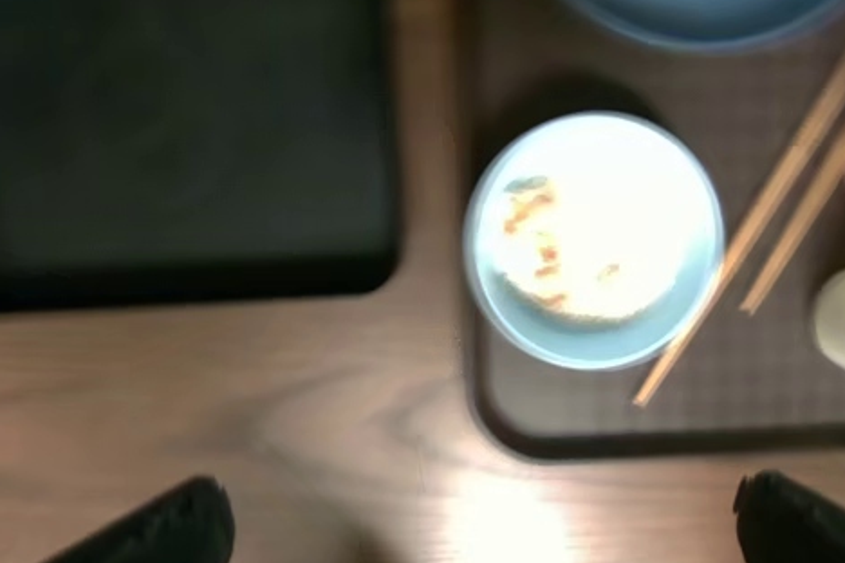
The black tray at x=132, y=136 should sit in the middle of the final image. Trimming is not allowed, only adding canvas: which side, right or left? Left
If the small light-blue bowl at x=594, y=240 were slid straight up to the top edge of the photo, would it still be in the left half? No
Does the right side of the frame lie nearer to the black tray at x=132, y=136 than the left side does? No
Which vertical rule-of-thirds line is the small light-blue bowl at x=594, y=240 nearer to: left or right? Right
